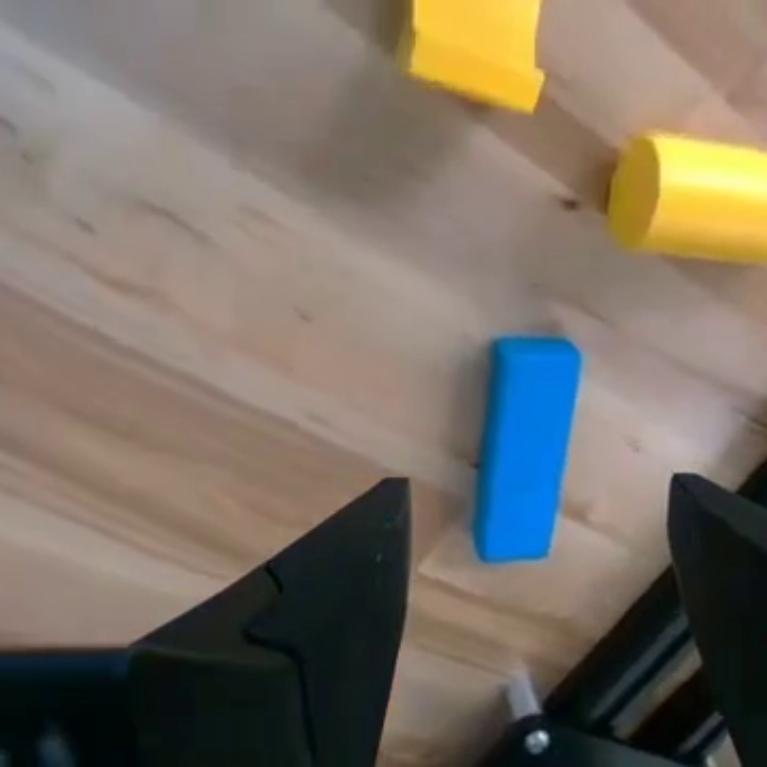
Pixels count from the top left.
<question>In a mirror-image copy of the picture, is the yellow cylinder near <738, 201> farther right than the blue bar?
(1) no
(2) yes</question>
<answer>1</answer>
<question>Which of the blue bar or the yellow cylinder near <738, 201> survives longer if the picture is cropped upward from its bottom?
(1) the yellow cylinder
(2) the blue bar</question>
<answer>1</answer>
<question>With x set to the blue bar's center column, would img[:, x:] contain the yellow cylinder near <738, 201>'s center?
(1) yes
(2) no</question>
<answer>1</answer>
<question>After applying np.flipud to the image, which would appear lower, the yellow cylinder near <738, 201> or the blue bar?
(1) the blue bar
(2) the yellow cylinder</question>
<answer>2</answer>
